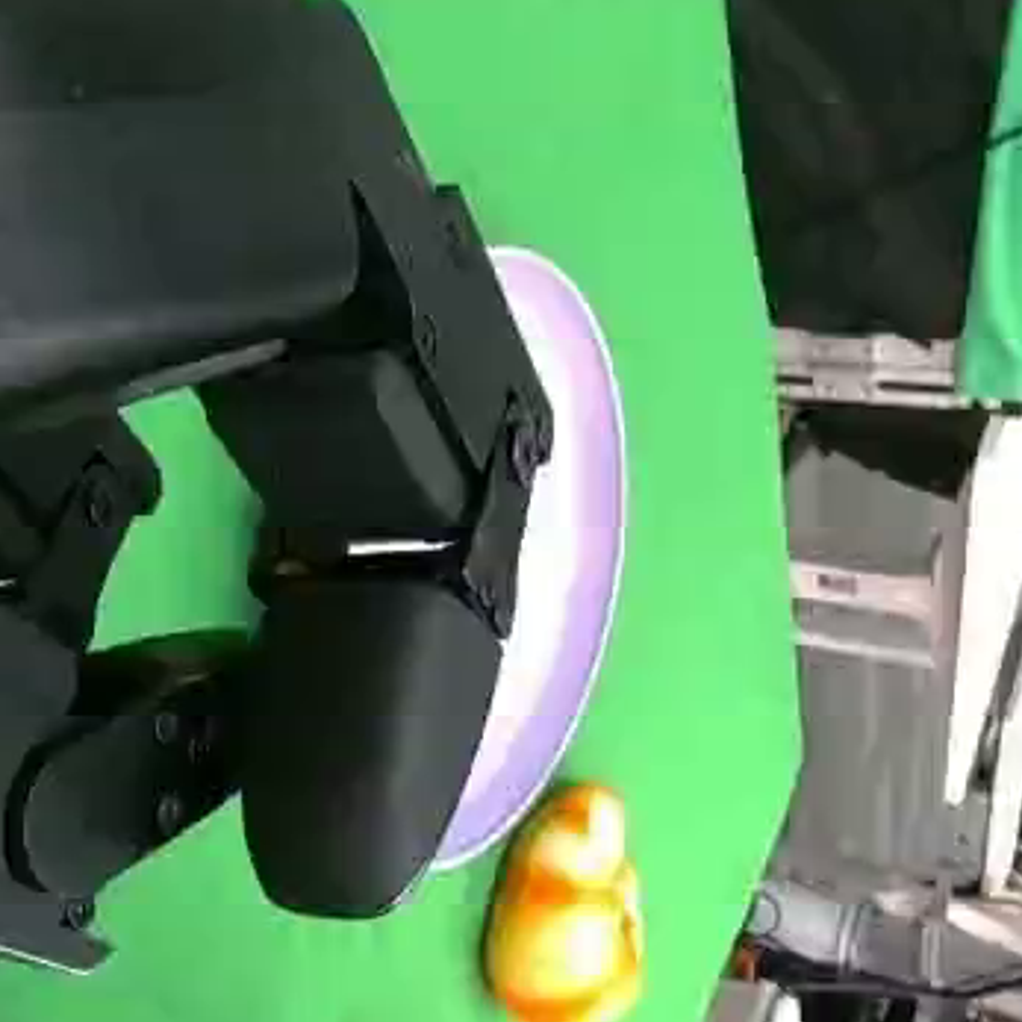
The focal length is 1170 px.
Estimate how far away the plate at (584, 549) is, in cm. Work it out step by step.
Actual span ≈ 19.0 cm
Edges: (519, 815), (568, 279)
Apparent span = sqrt((568 - 519)^2 + (815 - 279)^2) = 538 px
Distance from the camera = focal length * actual span / apparent span = 1170 * 19.0 / 538 = 41.3 cm
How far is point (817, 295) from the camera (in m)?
1.089
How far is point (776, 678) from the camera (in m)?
0.781
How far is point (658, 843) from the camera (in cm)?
63.4
